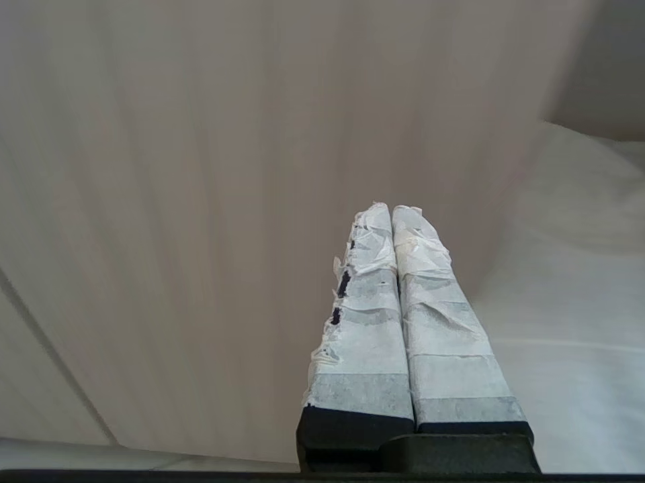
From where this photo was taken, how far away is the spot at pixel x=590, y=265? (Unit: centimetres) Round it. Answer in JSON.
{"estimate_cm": 38}
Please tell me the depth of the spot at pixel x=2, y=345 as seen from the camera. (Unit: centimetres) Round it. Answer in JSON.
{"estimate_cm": 47}
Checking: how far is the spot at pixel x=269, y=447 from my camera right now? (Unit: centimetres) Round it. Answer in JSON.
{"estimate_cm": 62}
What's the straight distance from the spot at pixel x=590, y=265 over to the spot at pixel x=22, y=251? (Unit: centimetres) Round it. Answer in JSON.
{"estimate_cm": 48}
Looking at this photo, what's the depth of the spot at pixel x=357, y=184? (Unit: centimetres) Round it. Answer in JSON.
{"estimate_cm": 29}
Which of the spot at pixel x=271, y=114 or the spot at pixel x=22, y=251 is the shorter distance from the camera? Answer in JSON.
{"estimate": "spot at pixel x=271, y=114"}
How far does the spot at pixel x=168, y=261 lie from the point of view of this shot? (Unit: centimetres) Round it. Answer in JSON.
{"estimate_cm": 35}
